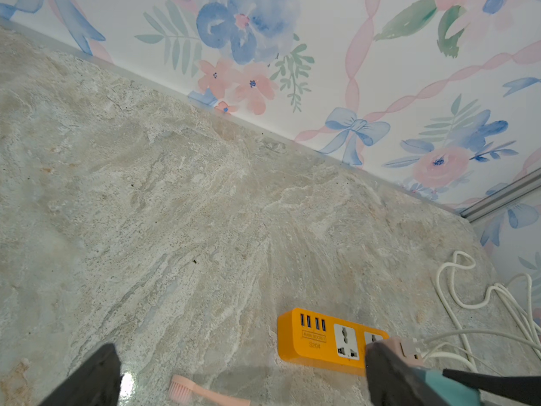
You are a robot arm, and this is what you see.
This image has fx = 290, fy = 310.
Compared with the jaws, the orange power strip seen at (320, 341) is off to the right.
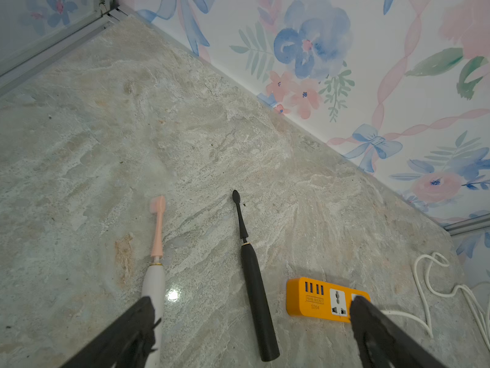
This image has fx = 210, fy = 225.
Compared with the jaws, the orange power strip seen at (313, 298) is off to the right.
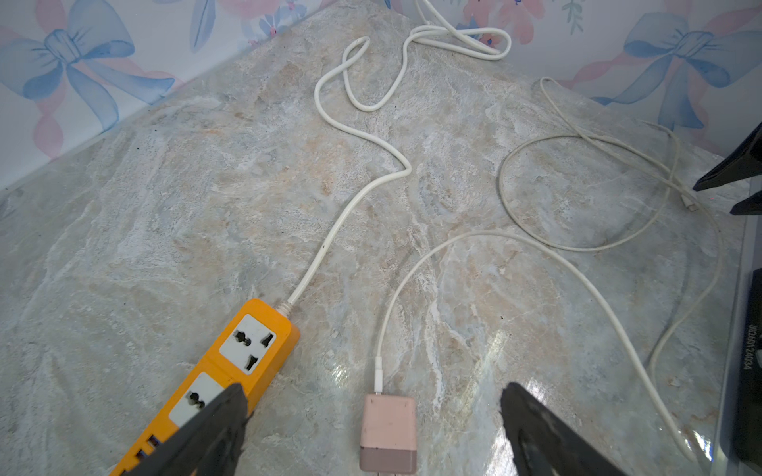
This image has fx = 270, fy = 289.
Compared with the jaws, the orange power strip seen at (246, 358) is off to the left.
